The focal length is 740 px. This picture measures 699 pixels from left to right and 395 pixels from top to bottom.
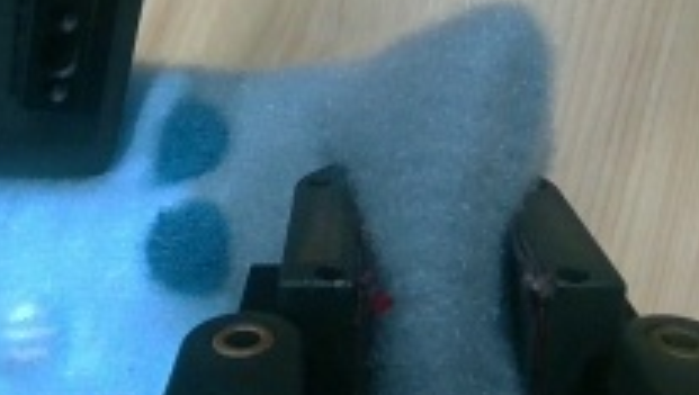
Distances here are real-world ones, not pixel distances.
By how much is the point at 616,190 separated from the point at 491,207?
0.172m

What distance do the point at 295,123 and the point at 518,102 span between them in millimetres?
30

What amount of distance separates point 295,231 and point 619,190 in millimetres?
185

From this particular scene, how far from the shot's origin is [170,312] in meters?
0.100

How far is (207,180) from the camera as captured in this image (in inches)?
3.94

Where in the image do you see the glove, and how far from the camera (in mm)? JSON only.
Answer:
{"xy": [143, 238], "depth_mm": 102}

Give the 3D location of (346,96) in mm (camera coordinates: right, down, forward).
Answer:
(0, -14, 100)

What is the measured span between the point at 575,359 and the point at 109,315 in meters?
0.064

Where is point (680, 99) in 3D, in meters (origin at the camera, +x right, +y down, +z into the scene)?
(0.110, -0.033, 0.243)

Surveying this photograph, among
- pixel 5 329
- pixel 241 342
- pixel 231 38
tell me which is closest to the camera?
pixel 241 342

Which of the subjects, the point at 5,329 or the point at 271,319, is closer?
the point at 271,319

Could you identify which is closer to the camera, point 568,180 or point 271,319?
point 271,319

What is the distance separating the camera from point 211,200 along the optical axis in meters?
0.099

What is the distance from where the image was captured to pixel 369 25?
298 mm

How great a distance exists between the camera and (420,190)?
86mm

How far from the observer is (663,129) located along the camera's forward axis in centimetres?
24.2

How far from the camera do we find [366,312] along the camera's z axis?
3.13 inches

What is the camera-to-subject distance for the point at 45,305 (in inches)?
4.69
